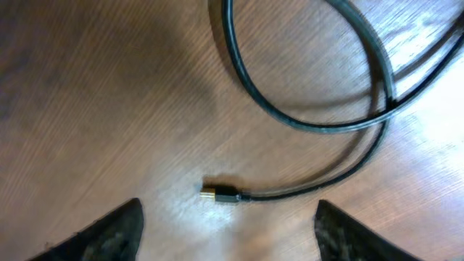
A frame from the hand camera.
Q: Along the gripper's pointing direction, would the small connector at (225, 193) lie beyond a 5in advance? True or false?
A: False.
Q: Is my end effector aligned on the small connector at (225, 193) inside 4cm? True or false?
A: False.
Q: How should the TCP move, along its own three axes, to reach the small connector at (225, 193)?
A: 0.2in to the left / 2.1in down / 3.1in forward.
